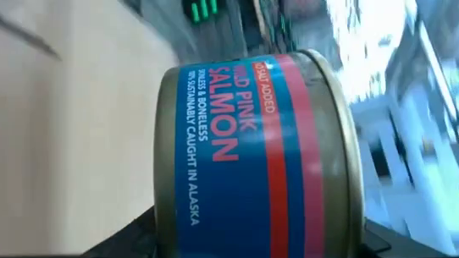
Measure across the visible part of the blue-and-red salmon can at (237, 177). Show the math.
Actual size ≈ 4.8 cm
Edge pixels: (154, 177), (362, 177)
Size in pixels = 362 − 154 = 208 px
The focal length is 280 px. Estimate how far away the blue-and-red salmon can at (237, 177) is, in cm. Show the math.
Distance from the camera = focal length × actual size / size in pixels = 280 × 4.8 / 208 = 6.5 cm
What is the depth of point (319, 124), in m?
0.067
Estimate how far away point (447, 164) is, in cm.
324.3
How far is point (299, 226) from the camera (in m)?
0.063
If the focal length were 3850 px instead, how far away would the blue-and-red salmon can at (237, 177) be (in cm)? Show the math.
Distance from the camera = focal length × actual size / size in pixels = 3850 × 4.8 / 208 = 88.8 cm
